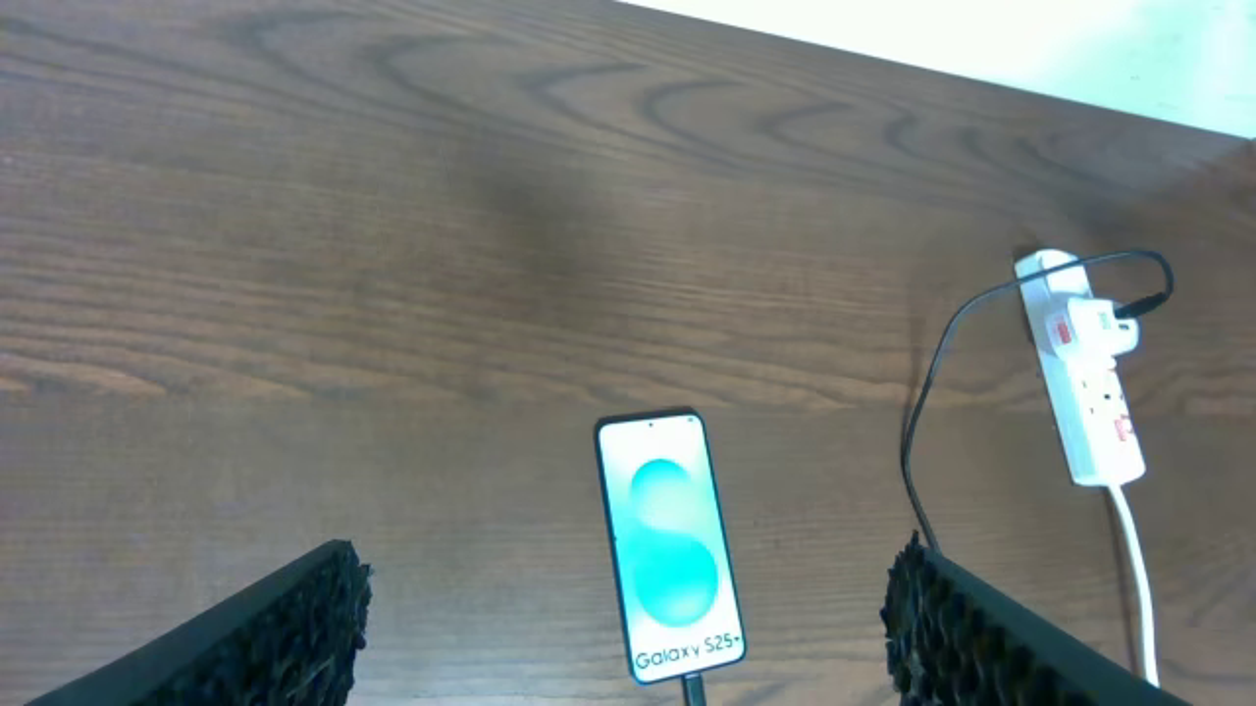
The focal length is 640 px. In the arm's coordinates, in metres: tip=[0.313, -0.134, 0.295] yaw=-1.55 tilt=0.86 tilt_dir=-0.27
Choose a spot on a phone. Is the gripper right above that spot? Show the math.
Phone: at (660, 497)
Where the gripper would land: (462, 585)
Error right in the image ≈ 0.117 m
Error up in the image ≈ 0.055 m
Image right, in the arm's axes = (cos(yaw), sin(yaw)) = (cos(-1.55), sin(-1.55)) = (0.021, -1.000)
Image up, in the arm's axes = (-sin(yaw), cos(yaw)) = (1.000, 0.021)
Move = error right × image right + error up × image up = 0.117 × (0.021, -1.000) + 0.055 × (1.000, 0.021) = (0.057, -0.116) m
Goal = tip + move = (0.313, -0.134) + (0.057, -0.116) = (0.370, -0.250) m
Length of the move = √(0.057² + (-0.116)²) = 0.129 m
Lined up (within 0.02 m)? 0.129 ≥ 0.02, so no
